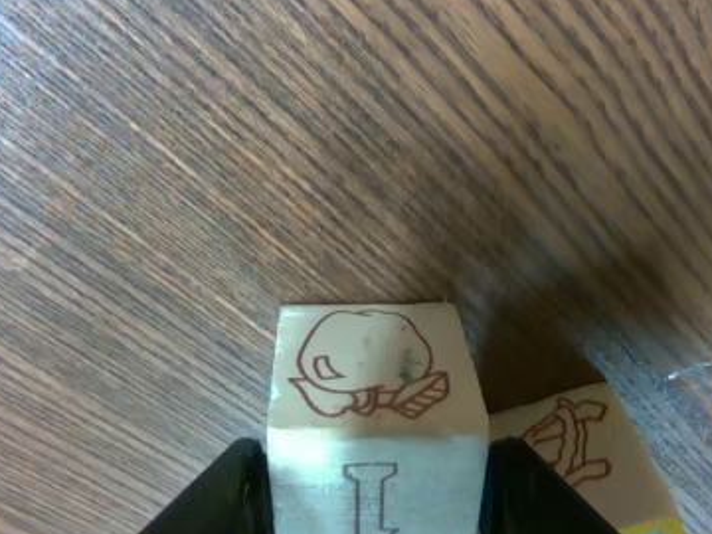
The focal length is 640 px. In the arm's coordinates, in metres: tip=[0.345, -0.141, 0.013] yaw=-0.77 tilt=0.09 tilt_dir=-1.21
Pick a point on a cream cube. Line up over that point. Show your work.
Cream cube: at (364, 362)
Spot straight below the gripper: (380, 472)
Gap right in the image ≈ -0.002 m
Gap up in the image ≈ 0.012 m
Image right, in the arm's axes = (cos(yaw), sin(yaw)) = (cos(-0.77), sin(-0.77)) = (0.718, -0.696)
Image up, in the arm's axes = (-sin(yaw), cos(yaw)) = (0.696, 0.718)
Move = gap right * image right + gap up * image up = -0.002 * (0.718, -0.696) + 0.012 * (0.696, 0.718) = (0.007, 0.010) m
Goal = tip + move = (0.345, -0.141) + (0.007, 0.010) = (0.352, -0.131) m
Length of the move = sqrt(0.007^2 + 0.010^2) = 0.012 m
Already lined up (within 0.02 m)? 0.012 < 0.02, so yes
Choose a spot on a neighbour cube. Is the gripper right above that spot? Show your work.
Neighbour cube: at (592, 451)
Spot straight below the gripper: (380, 472)
Gap right in the image ≈ 0.037 m
Gap up in the image ≈ -0.009 m (measured parallel to the ground, though from here the point appears above the landing spot)
Image right, in the arm's axes = (cos(yaw), sin(yaw)) = (cos(-0.77), sin(-0.77)) = (0.718, -0.696)
Image up, in the arm's axes = (-sin(yaw), cos(yaw)) = (0.696, 0.718)
Move = gap right * image right + gap up * image up = 0.037 * (0.718, -0.696) + (-0.009) * (0.696, 0.718) = (0.020, -0.032) m
Goal = tip + move = (0.345, -0.141) + (0.020, -0.032) = (0.365, -0.173) m
Length of the move = sqrt(0.020^2 + (-0.032)^2) = 0.038 m
Lined up (within 0.02 m)? 0.038 >= 0.02, so no
